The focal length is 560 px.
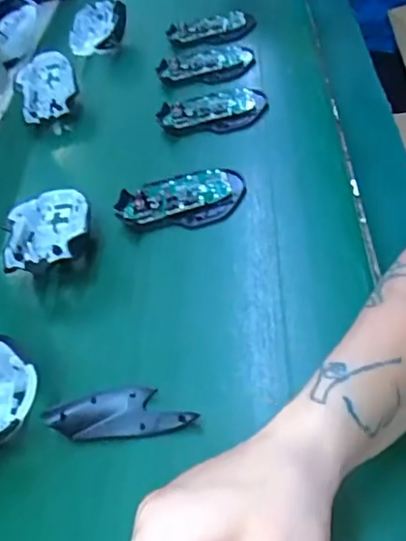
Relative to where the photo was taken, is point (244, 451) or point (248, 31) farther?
point (248, 31)

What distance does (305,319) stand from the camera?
40.1cm

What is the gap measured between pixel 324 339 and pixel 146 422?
13.2cm

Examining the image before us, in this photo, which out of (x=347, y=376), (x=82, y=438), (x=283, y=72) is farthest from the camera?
(x=283, y=72)

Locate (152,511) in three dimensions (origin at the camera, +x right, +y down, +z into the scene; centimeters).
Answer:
(-2.0, 9.7, 23.0)

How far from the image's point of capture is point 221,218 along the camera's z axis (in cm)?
49.1

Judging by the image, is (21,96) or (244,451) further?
(21,96)

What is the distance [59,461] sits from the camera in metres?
0.37

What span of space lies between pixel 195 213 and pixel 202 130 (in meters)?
0.13

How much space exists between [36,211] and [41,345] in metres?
0.13

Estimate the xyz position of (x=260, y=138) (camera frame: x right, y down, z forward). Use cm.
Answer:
(5.8, -13.4, 55.9)

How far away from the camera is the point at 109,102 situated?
69.3 centimetres

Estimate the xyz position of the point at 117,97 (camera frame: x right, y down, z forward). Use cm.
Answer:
(-10.8, -21.9, 69.9)

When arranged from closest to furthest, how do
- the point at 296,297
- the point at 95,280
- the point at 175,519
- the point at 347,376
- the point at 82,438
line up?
1. the point at 175,519
2. the point at 347,376
3. the point at 82,438
4. the point at 296,297
5. the point at 95,280

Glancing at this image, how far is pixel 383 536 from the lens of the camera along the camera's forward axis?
30.6 centimetres

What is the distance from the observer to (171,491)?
23.4cm

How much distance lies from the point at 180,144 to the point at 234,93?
0.09m

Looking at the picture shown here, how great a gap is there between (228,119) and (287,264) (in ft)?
0.70

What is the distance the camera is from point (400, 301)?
11.77 inches

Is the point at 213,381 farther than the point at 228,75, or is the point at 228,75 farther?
the point at 228,75

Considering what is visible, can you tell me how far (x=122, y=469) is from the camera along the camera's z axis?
1.182ft

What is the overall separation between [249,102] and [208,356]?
317 mm

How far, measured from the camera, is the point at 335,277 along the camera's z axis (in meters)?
0.42
